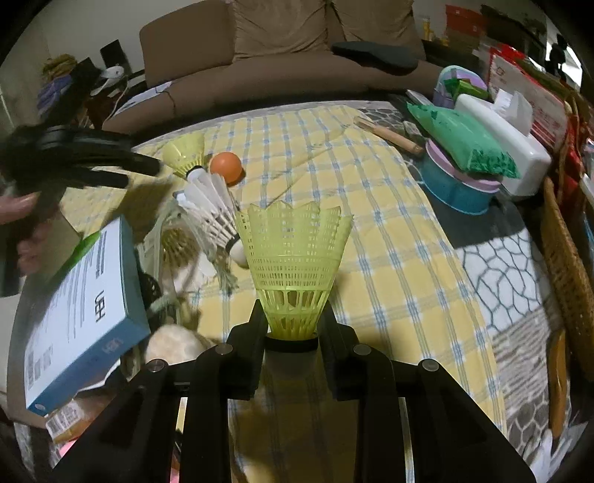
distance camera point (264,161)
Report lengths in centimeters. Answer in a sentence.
Point (264,161) lies at roughly 27.7 cm from the camera.
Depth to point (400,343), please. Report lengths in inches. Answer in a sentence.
The camera sees point (400,343) at a depth of 5.6 in.
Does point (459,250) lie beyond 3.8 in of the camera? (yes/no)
yes
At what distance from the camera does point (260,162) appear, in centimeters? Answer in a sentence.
The distance between the lens and point (260,162) is 27.7 cm.
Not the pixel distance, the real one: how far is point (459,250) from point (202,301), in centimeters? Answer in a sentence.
In the real scene, point (459,250) and point (202,301) are separated by 24.0 cm, point to point.
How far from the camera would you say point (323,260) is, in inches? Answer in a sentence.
Point (323,260) lies at roughly 3.6 in from the camera.
